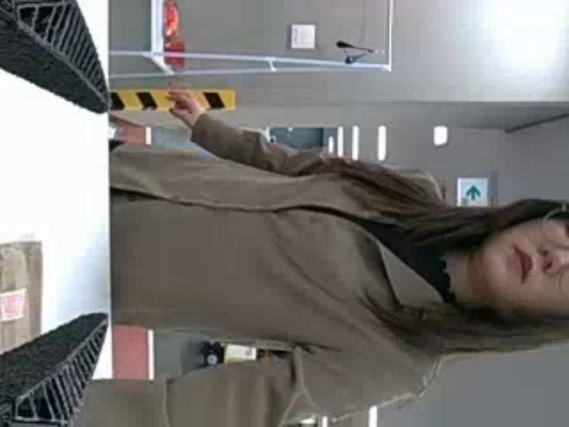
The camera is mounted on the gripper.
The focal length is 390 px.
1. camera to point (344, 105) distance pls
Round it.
Maybe 212 cm.
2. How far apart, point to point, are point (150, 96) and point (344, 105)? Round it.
I get 107 cm.
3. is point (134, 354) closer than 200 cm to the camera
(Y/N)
N
